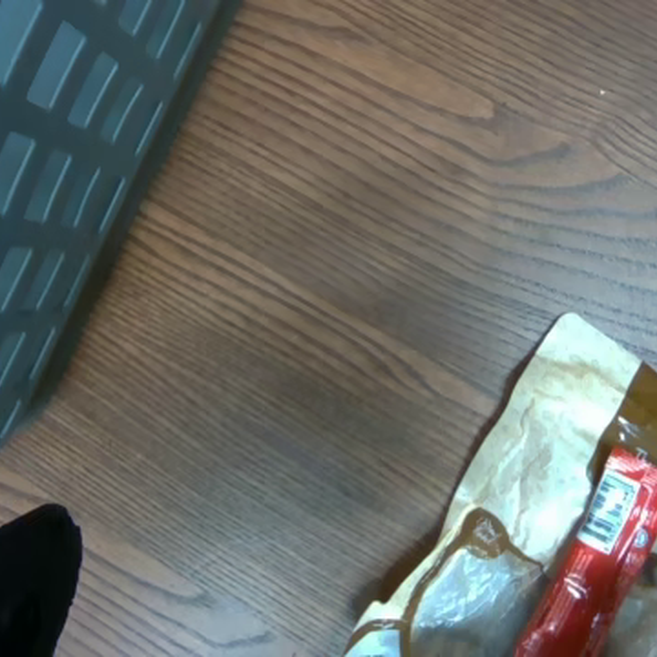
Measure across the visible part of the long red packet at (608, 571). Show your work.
Actual span ≈ 2.8 cm
Edges: (571, 553), (632, 583)
Span in pixels = √((632 - 571)² + (583 - 553)²) = 68 px
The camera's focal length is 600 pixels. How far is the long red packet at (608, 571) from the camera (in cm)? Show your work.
Distance = focal length · actual span / span in pixels = 600 · 2.8 / 68 = 24.7 cm
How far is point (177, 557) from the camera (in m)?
0.30
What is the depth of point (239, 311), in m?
0.30
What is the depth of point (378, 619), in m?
0.29
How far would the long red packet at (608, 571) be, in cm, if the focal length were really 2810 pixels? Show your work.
Distance = focal length · actual span / span in pixels = 2810 · 2.8 / 68 = 115.7 cm
